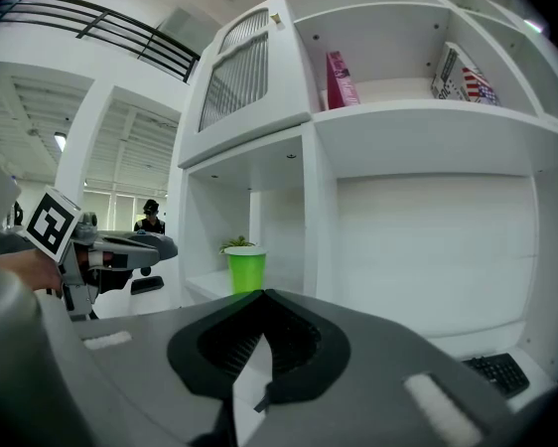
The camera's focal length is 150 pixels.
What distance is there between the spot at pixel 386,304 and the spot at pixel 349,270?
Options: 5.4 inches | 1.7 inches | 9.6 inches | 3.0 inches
5.4 inches

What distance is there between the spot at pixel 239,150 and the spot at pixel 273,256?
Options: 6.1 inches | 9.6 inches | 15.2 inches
15.2 inches

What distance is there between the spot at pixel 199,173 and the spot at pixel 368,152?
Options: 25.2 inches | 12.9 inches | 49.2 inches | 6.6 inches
12.9 inches

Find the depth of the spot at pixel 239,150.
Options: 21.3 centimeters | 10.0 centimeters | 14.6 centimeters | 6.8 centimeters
21.3 centimeters

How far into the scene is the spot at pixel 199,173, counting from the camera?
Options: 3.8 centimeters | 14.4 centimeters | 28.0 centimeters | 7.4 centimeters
28.0 centimeters

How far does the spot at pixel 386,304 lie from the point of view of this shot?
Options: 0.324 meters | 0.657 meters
0.324 meters

